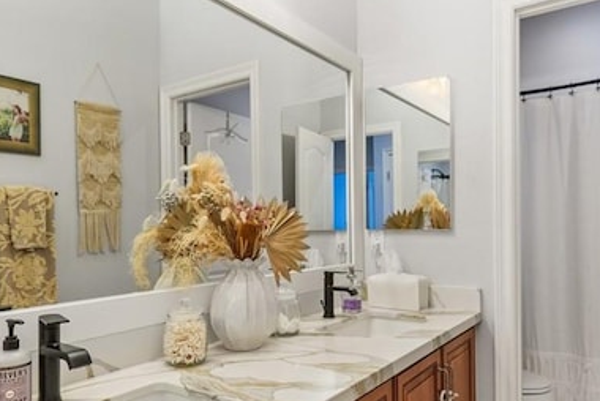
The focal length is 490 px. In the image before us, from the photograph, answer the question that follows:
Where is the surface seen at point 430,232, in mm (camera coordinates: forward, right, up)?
(2172, 579, -141)

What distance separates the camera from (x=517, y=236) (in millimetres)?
1973

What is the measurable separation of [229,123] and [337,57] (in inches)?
30.0

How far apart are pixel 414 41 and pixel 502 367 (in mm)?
1442

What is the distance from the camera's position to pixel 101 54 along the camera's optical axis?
1287 mm

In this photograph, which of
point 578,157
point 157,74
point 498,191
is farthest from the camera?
point 578,157

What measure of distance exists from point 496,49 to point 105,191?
160 cm

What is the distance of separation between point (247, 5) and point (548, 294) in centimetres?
222

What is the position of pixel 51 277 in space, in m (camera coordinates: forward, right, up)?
(1.18, -0.58, -0.18)

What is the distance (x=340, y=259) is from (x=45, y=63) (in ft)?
4.74

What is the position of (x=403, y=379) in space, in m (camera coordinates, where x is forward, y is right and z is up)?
(1.42, 0.30, -0.51)

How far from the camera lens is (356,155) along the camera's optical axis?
2312 mm

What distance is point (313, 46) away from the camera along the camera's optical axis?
6.69ft

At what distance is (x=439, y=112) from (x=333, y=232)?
705 millimetres

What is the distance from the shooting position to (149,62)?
140cm

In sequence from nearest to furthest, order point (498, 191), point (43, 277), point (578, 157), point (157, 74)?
1. point (43, 277)
2. point (157, 74)
3. point (498, 191)
4. point (578, 157)

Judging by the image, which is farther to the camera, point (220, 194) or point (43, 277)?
point (220, 194)

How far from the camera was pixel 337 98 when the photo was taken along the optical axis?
2.24 metres

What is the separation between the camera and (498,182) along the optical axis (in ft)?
6.49

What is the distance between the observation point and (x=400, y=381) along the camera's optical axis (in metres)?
1.41

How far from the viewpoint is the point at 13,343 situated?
3.21ft

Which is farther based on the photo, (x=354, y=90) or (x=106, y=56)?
(x=354, y=90)
